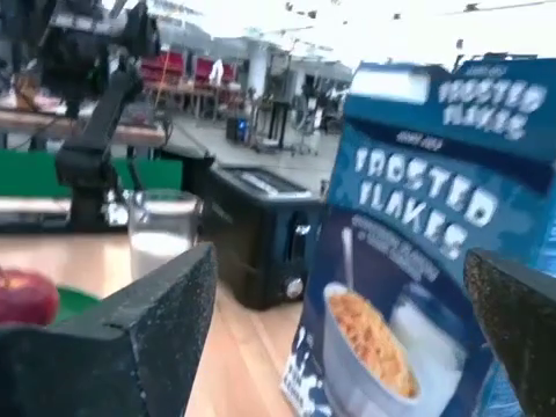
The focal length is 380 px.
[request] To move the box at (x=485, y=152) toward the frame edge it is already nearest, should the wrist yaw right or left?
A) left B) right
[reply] A)
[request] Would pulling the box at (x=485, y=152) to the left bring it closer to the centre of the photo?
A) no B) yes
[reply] B)
